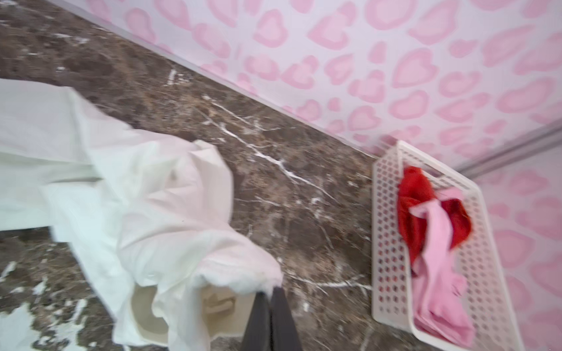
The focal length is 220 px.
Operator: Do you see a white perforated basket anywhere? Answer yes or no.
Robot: yes
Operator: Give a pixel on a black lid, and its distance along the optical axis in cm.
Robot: no black lid visible
